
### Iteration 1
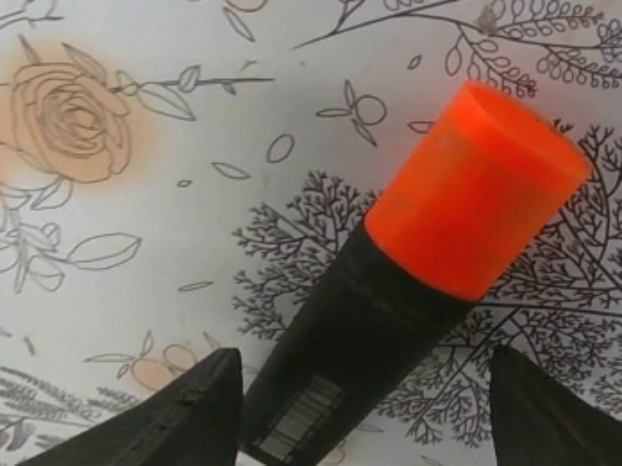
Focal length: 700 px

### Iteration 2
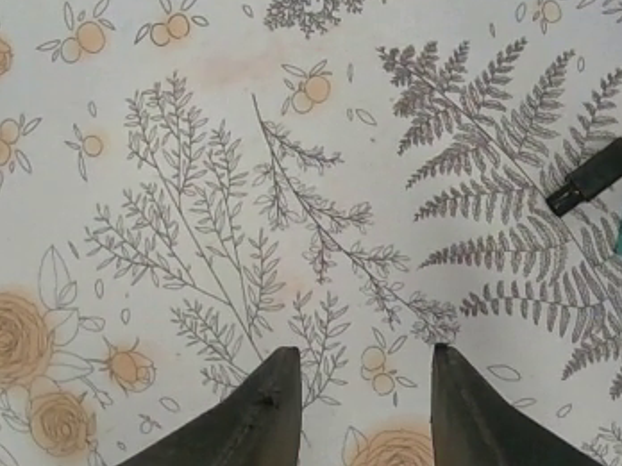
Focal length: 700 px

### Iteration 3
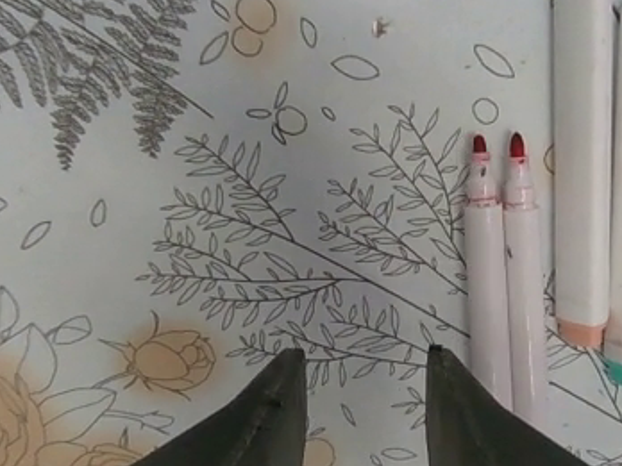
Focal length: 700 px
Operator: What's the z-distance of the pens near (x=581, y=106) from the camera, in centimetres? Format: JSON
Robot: {"value_cm": 15.6}
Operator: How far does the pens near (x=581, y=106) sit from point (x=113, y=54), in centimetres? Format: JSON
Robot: {"value_cm": 10.4}
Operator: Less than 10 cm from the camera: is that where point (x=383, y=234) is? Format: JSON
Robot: {"value": false}
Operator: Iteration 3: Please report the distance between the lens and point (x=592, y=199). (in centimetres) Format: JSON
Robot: {"value_cm": 15.8}
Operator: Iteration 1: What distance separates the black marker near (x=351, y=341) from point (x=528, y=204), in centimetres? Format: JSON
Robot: {"value_cm": 4.3}
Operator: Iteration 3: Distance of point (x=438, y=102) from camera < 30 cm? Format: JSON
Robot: {"value": true}
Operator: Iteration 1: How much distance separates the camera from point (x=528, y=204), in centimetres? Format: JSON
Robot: {"value_cm": 11.2}
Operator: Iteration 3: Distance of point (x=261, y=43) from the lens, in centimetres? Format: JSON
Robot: {"value_cm": 15.8}
